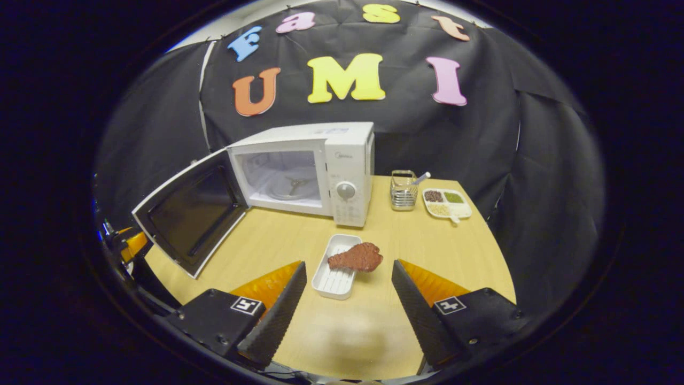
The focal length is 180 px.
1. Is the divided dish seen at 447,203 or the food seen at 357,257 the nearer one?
The food
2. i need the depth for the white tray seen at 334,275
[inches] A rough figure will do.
12 inches
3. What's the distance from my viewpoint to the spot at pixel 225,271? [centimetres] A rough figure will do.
31 centimetres
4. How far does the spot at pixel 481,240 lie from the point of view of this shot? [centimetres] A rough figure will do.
34 centimetres
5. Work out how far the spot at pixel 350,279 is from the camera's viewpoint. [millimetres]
297 millimetres
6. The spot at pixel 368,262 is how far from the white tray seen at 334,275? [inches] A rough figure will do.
4 inches
